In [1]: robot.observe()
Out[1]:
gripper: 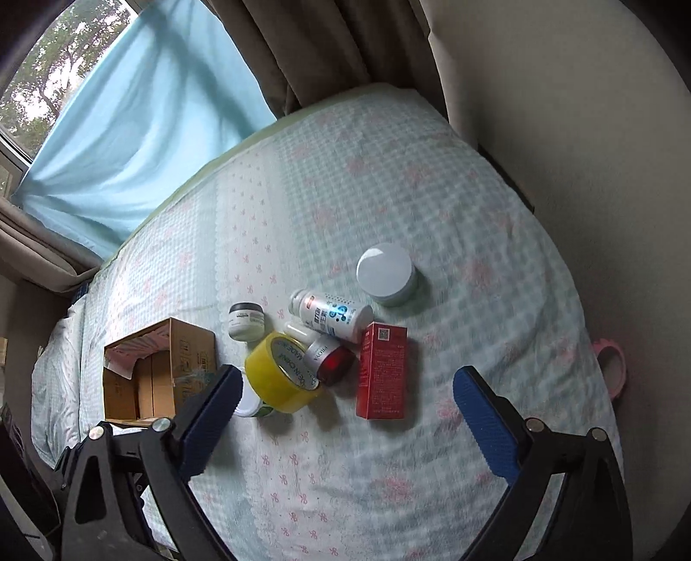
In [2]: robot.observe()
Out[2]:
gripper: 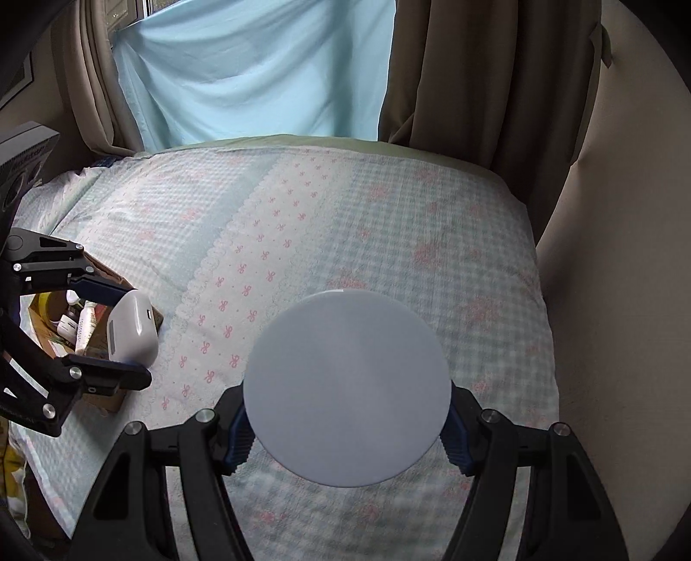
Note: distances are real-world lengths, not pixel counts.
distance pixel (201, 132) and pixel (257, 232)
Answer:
0.873 m
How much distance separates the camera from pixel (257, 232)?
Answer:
0.394 m
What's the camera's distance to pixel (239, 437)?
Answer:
0.074 m
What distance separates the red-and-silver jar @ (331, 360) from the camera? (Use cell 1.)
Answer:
0.291 m
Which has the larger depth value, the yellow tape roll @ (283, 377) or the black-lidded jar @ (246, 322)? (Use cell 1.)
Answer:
The black-lidded jar
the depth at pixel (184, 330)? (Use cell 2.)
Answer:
0.305 m
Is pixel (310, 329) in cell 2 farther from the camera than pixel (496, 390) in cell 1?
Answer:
No
